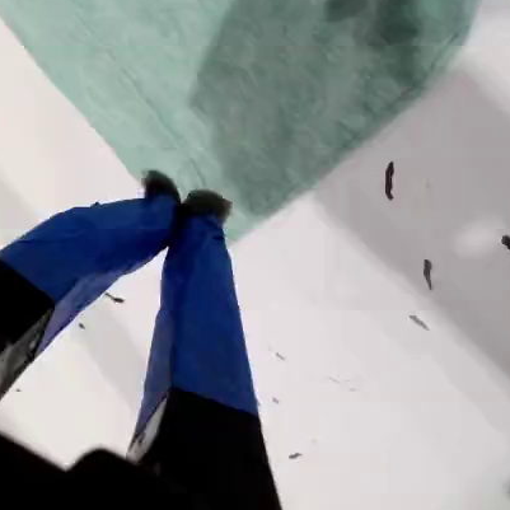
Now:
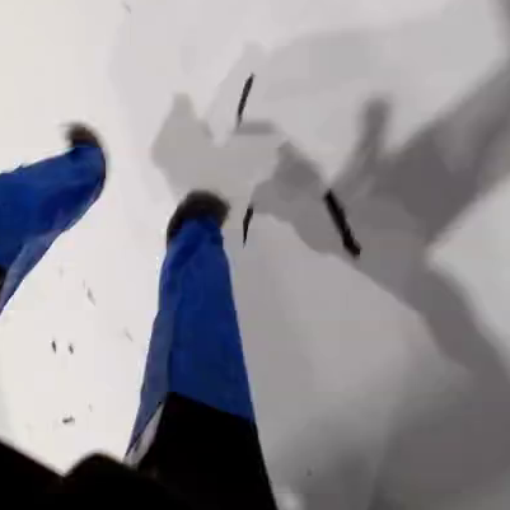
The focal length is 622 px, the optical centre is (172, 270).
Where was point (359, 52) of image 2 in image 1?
[500, 116]
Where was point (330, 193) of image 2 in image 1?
[507, 236]
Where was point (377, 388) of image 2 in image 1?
out of view
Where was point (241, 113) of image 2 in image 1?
[395, 192]
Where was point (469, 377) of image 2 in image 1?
out of view
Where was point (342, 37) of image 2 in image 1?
[479, 108]
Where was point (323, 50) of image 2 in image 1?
[463, 122]
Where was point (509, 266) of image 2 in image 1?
out of view
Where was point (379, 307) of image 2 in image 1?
out of view
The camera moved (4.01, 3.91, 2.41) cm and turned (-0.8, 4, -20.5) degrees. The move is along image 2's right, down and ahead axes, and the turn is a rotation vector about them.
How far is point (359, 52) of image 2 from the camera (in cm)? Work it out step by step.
In image 1: (500, 116)
Lens distortion: small
With the camera's turn undone = (500, 116) rotated by (0.8, -4, 20.5) degrees = (481, 226)
Parallax in y = 226 - 52 = 174 px
Pixels from centre = 226 - 270 = -44 px
Depth = (focal length * move down - pixels from centre * move ahead) / parallax = (622 * 3.91 - (-44) * 2.41) / 174 = (2432.02 - (-106.04)) / 174 = 2538.06 / 174 = 14.6 cm
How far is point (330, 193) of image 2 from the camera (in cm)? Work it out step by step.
In image 1: (507, 236)
Lens distortion: small
With the camera's turn undone = (507, 236) rotated by (0.8, -4, 20.5) degrees = (446, 337)
Parallax in y = 337 - 193 = 144 px
Pixels from centre = 337 - 270 = 67 px
Depth = (focal length * move down - pixels from centre * move ahead) / parallax = (622 * 3.91 - 67 * 2.41) / 144 = (2432.02 - 161.47) / 144 = 2270.55 / 144 = 15.8 cm
